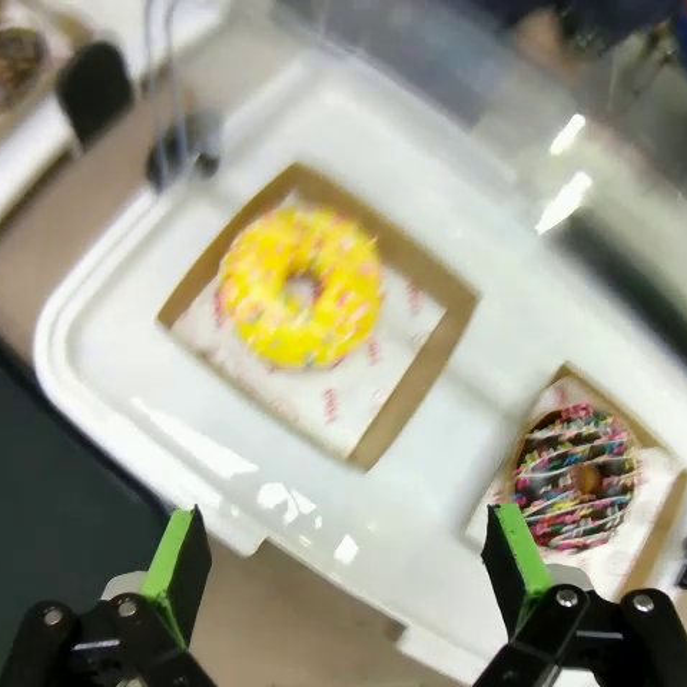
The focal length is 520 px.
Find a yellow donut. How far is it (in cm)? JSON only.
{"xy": [317, 244], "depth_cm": 28.6}
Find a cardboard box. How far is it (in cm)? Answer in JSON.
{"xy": [301, 182], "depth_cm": 30.7}
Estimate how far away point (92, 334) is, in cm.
27.3
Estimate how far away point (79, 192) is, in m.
0.30
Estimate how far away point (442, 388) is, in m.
0.32
